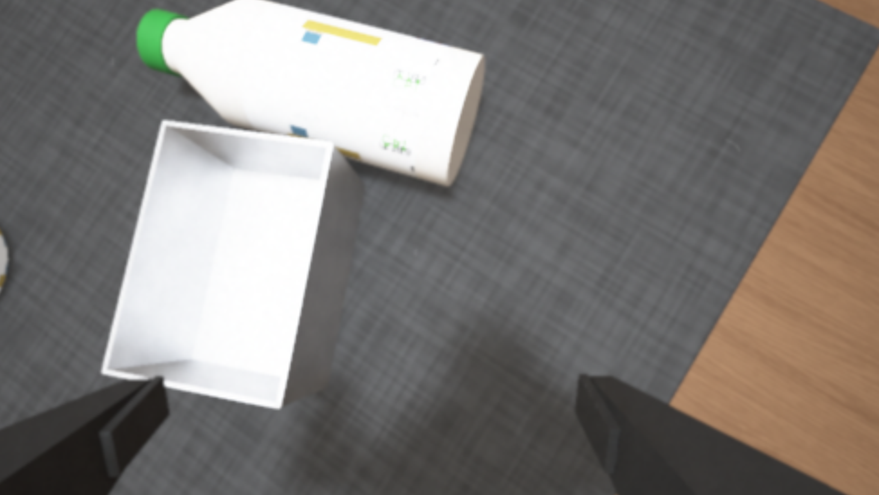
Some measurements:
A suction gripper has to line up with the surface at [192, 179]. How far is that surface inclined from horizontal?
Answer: 90 deg
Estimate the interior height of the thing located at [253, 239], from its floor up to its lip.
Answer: 62 millimeters
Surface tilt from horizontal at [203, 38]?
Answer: 29 deg
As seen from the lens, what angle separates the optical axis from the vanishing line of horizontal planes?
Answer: 81 deg
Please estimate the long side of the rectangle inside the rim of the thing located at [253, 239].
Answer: 105 millimeters
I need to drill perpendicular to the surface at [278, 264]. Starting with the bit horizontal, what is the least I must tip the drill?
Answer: 90 deg
